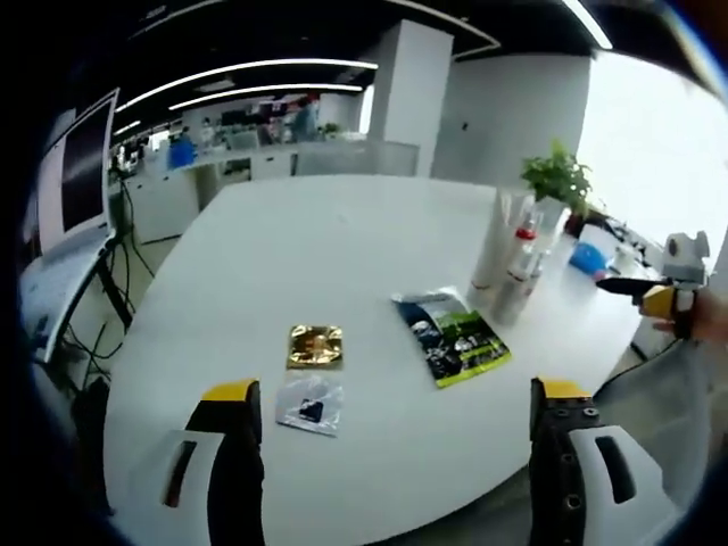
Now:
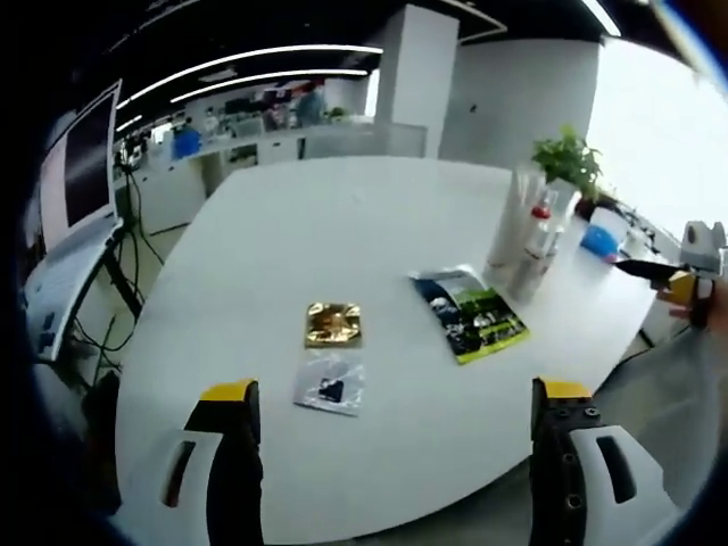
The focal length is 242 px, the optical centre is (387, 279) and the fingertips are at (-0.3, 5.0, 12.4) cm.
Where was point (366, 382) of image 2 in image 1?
[345, 404]
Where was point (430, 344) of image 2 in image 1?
[411, 367]
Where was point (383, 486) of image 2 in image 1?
[362, 504]
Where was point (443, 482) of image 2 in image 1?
[422, 502]
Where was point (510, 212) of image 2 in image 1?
[494, 232]
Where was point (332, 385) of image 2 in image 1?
[312, 406]
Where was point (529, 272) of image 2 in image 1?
[513, 294]
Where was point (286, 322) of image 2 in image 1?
[269, 342]
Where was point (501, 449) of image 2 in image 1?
[483, 468]
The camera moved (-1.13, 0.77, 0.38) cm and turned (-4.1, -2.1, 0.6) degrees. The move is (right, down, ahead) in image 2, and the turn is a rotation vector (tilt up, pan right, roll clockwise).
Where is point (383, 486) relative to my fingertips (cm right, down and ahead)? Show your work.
Same point in image 1: (362, 504)
Lens distortion: too large to triangulate
Depth by eye ≈ 14.1 cm
Right of the camera ≈ -0.3 cm
Down from the camera ≈ 16.6 cm
From the fingertips = (right, down, depth) - fingertips = (-0.3, 16.6, 14.1) - (-0.3, 5.0, 12.4) = (0.0, 11.6, 1.7) cm
Is that point where the fingertips would close? no
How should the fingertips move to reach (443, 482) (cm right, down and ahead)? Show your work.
Same point in image 1: (422, 502)
Lens distortion: too large to triangulate
Depth by eye ≈ 14.3 cm
Right of the camera ≈ 4.6 cm
Down from the camera ≈ 16.8 cm
From the fingertips = (right, down, depth) - fingertips = (4.6, 16.8, 14.3) - (-0.3, 5.0, 12.4) = (4.9, 11.8, 1.9) cm
Is that point where the fingertips would close? no
